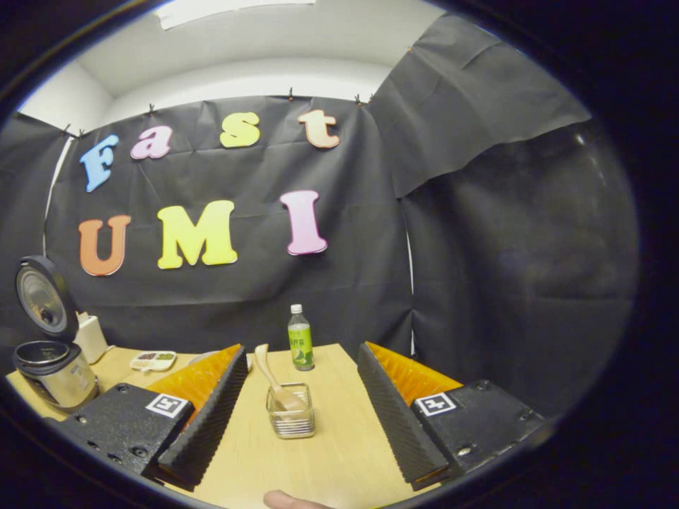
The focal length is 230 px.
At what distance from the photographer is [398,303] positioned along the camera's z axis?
3.063ft

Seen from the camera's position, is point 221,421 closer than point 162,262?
Yes

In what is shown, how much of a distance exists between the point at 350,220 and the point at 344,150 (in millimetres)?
372

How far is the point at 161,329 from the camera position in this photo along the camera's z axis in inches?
25.69

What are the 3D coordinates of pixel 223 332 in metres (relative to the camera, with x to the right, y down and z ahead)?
(-0.452, 0.358, 0.767)

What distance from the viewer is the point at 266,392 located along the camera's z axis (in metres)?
0.421

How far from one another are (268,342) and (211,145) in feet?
3.300

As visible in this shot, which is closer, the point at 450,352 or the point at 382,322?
the point at 450,352

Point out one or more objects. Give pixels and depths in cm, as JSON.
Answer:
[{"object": "wooden spoon", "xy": [275, 381], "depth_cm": 32.5}, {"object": "chopstick holder", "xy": [291, 420], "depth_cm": 25.5}]

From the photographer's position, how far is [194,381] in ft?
0.250

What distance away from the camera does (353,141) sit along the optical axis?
93.9cm

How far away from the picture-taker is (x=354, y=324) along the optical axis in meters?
0.903

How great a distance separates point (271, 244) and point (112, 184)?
847mm

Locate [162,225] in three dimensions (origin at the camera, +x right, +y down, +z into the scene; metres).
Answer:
(-0.707, -0.144, 0.705)

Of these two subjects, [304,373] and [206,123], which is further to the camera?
[206,123]

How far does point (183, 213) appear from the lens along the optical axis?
0.743 metres

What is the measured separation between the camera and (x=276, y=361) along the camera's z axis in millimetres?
602

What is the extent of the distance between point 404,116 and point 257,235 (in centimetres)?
84.7
